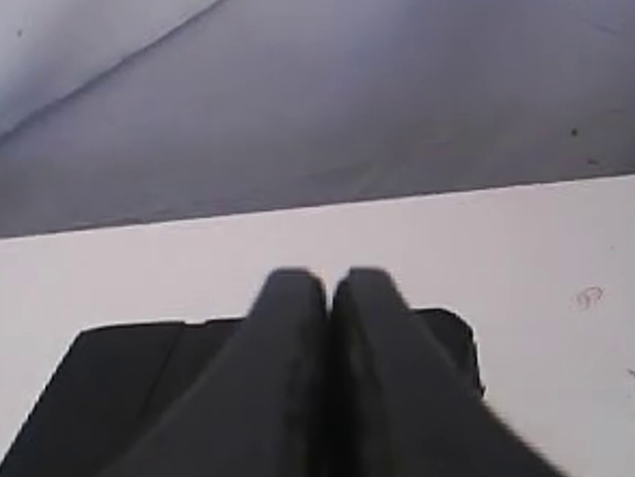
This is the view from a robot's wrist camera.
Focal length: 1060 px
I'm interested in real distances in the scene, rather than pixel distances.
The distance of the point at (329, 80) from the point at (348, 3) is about 8.4 cm.
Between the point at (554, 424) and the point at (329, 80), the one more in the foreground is the point at (554, 424).
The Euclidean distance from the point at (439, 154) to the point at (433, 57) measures 10.7 cm.
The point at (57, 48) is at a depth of 99.5 cm.
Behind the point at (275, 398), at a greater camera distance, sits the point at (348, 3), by 86.2 cm.
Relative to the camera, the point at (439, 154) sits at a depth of 104.0 cm.
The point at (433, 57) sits 97.7 cm from the camera.
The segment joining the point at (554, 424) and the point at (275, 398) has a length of 48.6 cm.
